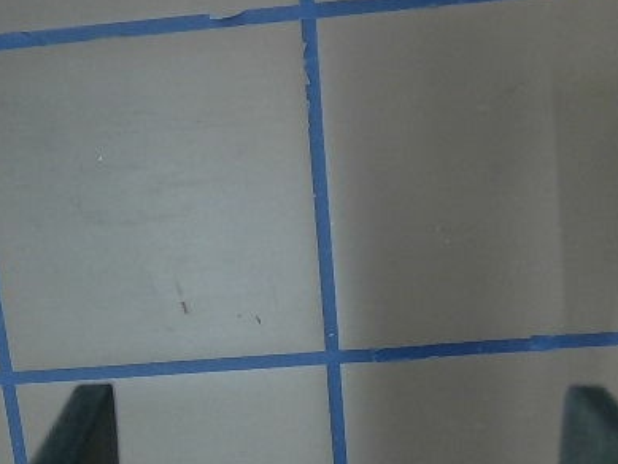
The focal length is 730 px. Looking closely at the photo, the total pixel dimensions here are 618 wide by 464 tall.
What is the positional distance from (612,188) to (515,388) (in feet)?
0.486

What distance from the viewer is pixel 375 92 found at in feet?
1.583

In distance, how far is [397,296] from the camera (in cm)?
50.1

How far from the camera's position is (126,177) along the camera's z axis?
0.492 metres

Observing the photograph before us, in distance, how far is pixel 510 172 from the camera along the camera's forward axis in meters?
0.489

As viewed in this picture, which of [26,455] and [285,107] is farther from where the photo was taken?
[26,455]

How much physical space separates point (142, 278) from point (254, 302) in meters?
0.080

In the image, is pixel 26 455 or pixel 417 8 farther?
pixel 26 455

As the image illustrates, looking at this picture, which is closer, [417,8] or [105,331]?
[417,8]

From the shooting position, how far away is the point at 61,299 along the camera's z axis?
0.506 m

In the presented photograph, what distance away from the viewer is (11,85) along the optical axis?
0.483 metres

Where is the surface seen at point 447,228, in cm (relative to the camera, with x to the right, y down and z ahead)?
(9.2, -0.3, 49.4)

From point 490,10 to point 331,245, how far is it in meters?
0.183

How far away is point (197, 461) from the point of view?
0.518 metres

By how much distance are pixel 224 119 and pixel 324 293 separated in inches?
5.30

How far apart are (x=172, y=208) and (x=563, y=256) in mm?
263

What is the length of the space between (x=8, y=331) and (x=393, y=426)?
278 mm

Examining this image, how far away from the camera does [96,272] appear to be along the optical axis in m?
0.503

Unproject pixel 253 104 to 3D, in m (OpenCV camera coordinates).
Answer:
(-0.037, -0.084, 0.483)

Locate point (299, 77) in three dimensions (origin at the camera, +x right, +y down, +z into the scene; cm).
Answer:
(-0.6, -10.1, 48.0)

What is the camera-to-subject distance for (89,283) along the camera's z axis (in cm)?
50.4
